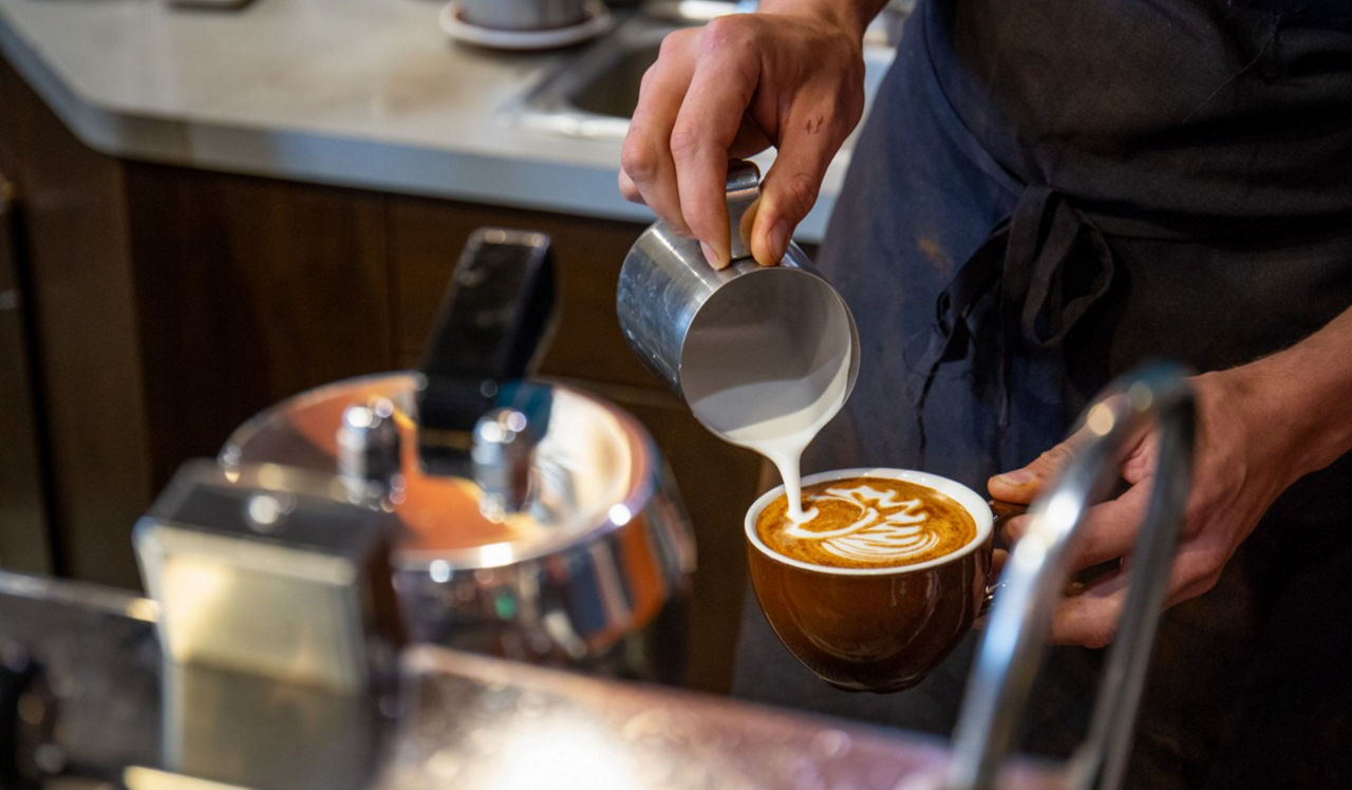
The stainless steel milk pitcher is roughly 0.074 m across.
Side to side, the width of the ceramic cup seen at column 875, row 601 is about 0.084 m.
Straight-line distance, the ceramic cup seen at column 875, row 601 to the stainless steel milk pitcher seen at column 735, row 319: 0.129 m.
